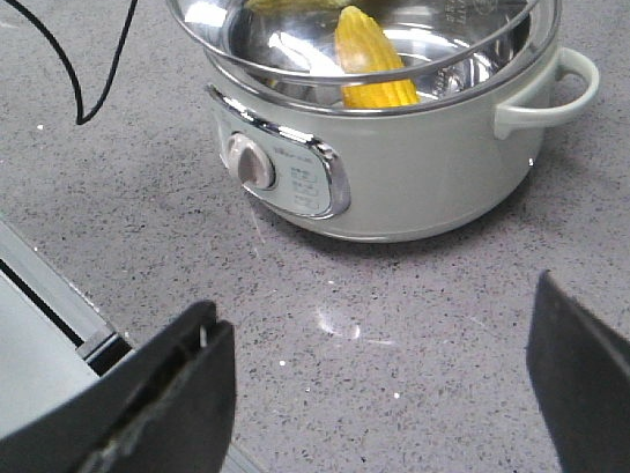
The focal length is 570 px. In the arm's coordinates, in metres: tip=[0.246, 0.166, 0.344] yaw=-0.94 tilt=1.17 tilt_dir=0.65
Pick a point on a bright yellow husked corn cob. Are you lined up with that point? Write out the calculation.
Bright yellow husked corn cob: pixel (363, 47)
Spot straight below the gripper: below the picture
Offset right in the picture ≈ -0.010 m
Offset up in the picture ≈ 0.315 m
Picture right, in the arm's axes = (cos(yaw), sin(yaw)) = (cos(-0.94), sin(-0.94)) = (0.590, -0.808)
Picture up, in the arm's axes = (-sin(yaw), cos(yaw)) = (0.808, 0.590)
Move = offset right × picture right + offset up × picture up = -0.010 × (0.590, -0.808) + 0.315 × (0.808, 0.590) = (0.249, 0.194) m
New position = tip + move = (0.246, 0.166) + (0.249, 0.194) = (0.495, 0.360) m
Distance to move = √(0.249² + 0.194²) = 0.316 m
Lined up (within 0.02 m)? 0.316 ≥ 0.02, so no
